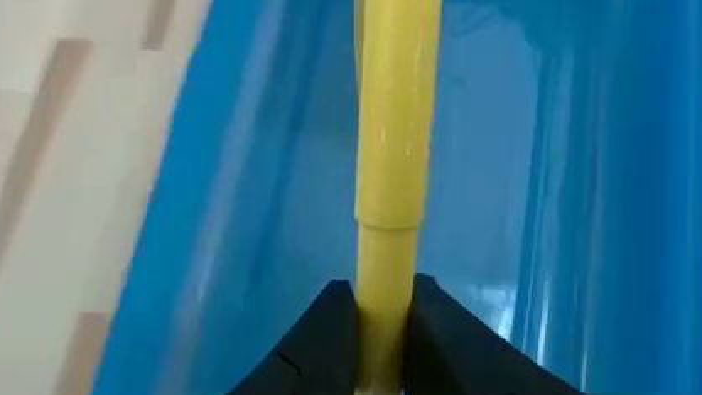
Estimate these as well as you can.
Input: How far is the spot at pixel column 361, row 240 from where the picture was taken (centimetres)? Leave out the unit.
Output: 8.6
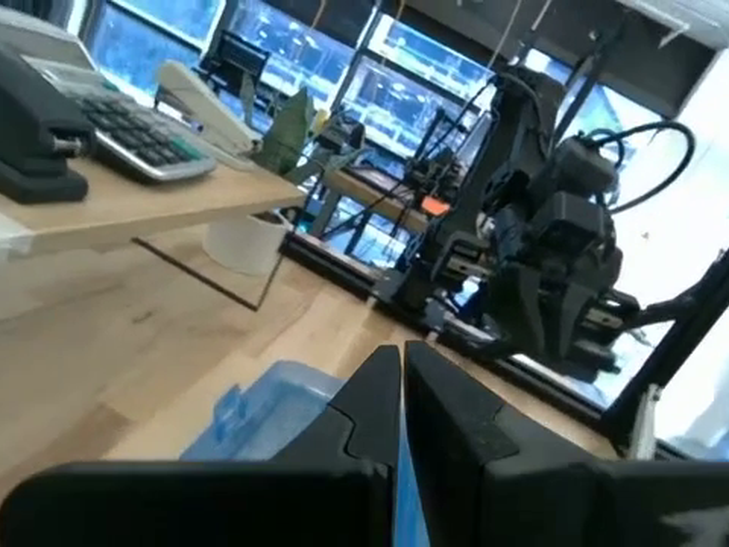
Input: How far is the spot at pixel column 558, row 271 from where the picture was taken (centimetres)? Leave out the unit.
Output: 45.1
